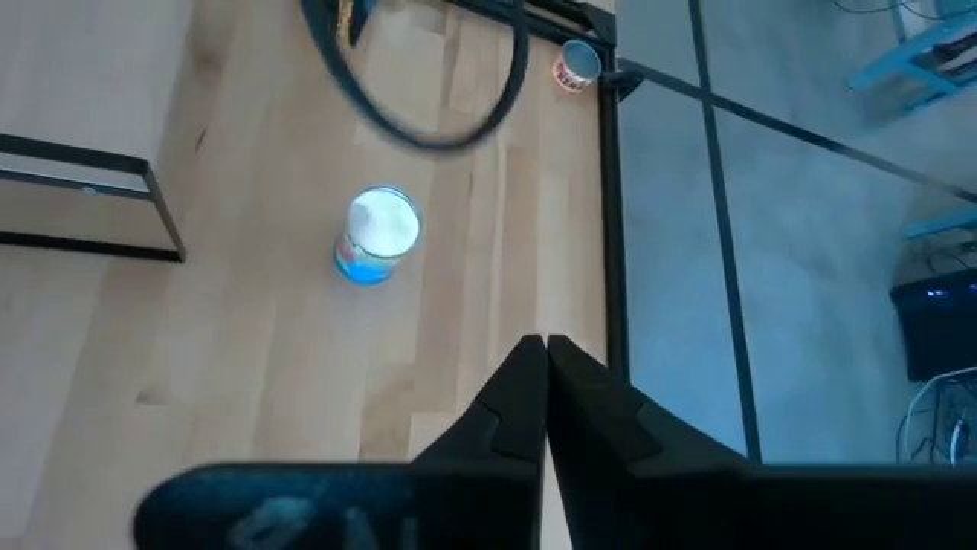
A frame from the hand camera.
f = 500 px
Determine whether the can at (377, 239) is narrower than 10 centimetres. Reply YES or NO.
YES
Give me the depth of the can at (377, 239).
In camera coordinates, the can at (377, 239) has a depth of 43.7 centimetres.
